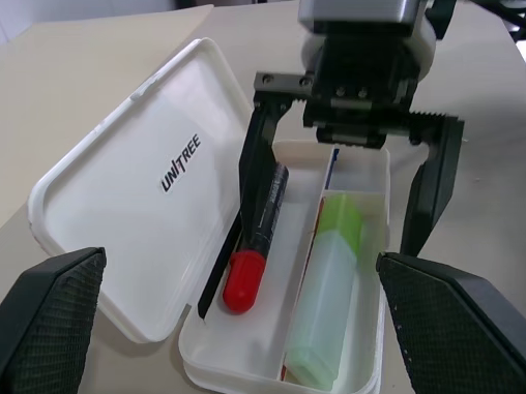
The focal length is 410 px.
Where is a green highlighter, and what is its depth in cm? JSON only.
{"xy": [324, 294], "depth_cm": 19.6}
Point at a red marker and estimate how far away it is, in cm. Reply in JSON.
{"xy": [253, 242], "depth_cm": 22.7}
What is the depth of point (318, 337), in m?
0.178
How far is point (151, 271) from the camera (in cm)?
19.7
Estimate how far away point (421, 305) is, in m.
0.082
